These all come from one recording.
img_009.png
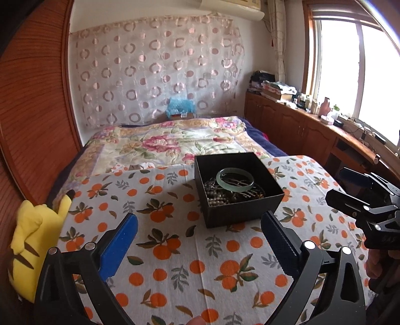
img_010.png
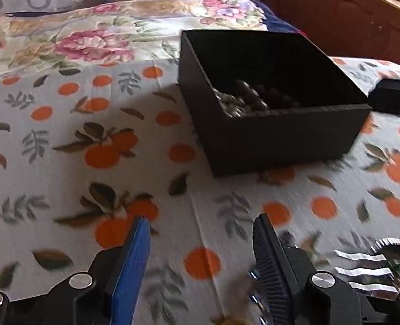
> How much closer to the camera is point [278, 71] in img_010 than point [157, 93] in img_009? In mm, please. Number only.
1451
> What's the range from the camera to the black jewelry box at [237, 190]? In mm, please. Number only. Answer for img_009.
248
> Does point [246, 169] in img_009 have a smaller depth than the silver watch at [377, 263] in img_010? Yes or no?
No
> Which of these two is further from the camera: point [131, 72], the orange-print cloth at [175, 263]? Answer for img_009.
point [131, 72]
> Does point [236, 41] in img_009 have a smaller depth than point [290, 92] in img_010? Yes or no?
No
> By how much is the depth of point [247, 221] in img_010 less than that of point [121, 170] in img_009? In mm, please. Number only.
493
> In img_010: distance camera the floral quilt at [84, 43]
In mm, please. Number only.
966
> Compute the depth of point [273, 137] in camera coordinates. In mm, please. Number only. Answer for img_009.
1681
